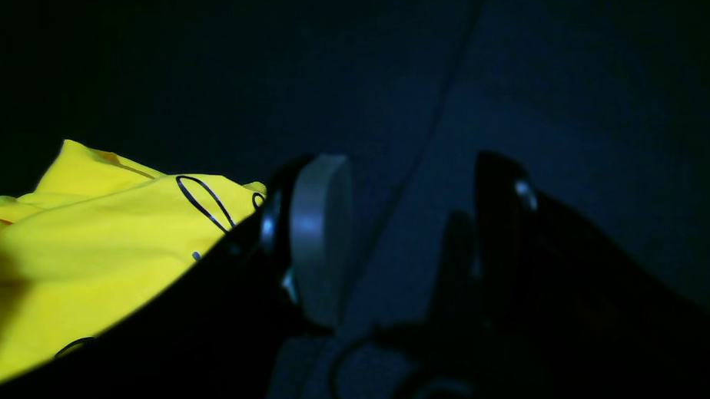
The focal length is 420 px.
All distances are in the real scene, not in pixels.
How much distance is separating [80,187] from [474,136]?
30.5 cm

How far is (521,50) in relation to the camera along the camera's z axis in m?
0.331

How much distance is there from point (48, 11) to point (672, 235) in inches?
22.47

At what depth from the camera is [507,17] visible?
34.3cm

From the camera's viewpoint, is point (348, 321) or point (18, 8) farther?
point (18, 8)

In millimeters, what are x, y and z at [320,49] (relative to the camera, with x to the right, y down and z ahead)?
(-28, -128, 365)

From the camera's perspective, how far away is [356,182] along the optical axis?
320 millimetres

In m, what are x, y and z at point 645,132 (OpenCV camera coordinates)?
(0.218, -0.051, 0.291)

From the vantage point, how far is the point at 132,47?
15.75 inches

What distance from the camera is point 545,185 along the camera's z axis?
0.960ft

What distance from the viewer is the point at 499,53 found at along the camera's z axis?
33.3 cm

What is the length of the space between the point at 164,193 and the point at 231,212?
5.1cm

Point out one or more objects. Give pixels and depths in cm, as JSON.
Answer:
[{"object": "t-shirt", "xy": [67, 255], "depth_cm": 32.7}]

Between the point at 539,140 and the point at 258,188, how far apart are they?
216mm

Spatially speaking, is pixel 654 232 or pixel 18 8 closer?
pixel 654 232

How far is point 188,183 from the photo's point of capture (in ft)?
1.088

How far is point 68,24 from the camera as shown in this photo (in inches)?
16.62
